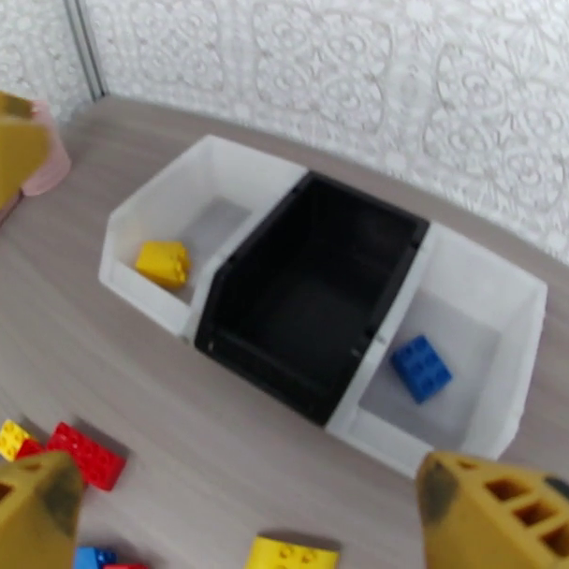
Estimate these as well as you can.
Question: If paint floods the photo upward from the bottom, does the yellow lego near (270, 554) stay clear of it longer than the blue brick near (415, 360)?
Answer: no

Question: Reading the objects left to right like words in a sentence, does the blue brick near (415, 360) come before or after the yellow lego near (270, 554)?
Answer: after

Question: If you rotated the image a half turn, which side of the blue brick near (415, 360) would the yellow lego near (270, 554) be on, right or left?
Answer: right

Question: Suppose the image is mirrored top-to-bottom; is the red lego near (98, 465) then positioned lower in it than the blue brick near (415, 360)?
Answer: no

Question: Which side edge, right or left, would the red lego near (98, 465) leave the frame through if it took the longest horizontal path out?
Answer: right

